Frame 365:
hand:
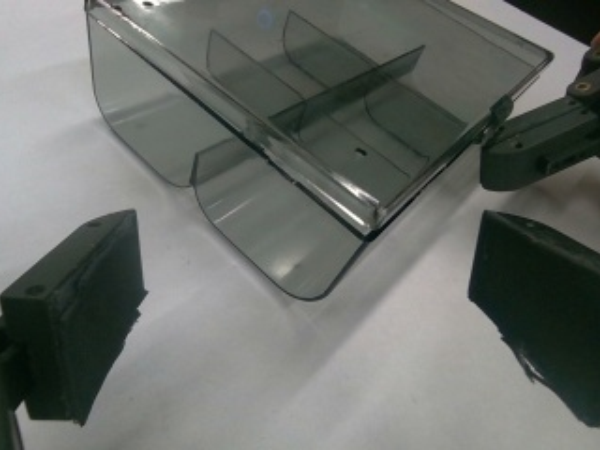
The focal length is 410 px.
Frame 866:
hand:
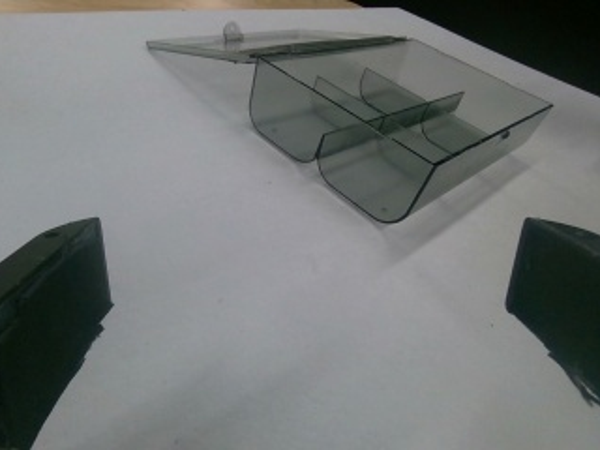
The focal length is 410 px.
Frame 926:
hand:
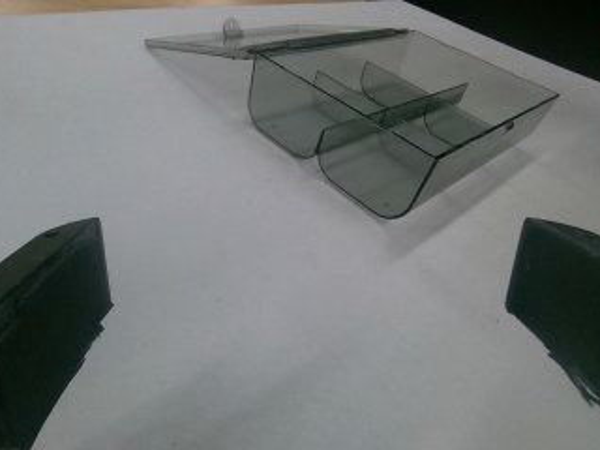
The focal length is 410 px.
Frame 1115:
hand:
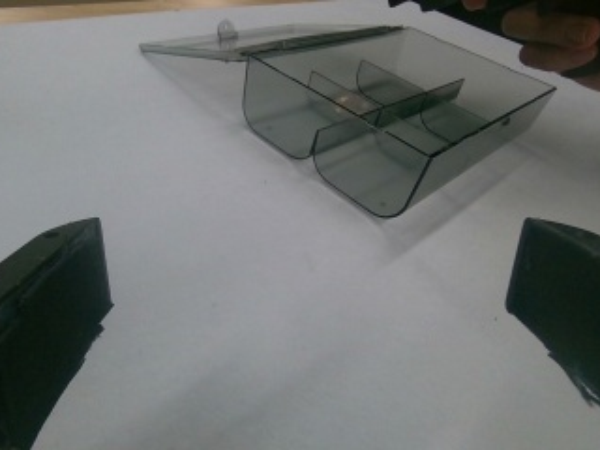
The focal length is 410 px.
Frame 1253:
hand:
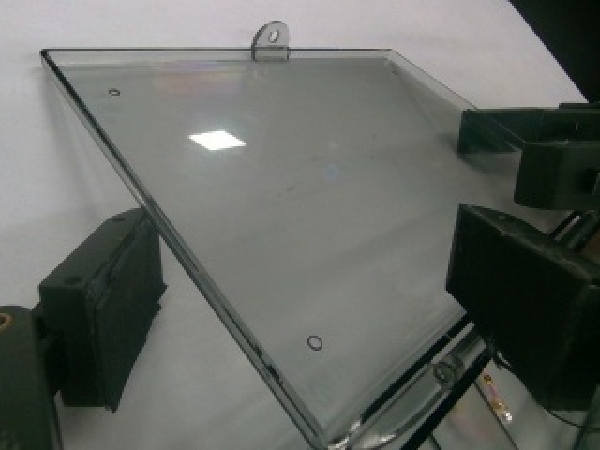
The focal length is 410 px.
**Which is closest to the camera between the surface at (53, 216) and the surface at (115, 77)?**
the surface at (53, 216)

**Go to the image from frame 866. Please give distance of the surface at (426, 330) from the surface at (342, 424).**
2.4 inches

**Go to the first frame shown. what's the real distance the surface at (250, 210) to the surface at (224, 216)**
0.7 inches

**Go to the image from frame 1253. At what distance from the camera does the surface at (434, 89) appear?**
9.9 inches

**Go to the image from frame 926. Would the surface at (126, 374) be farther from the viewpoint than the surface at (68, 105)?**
no

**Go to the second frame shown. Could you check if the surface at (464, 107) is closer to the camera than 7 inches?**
no

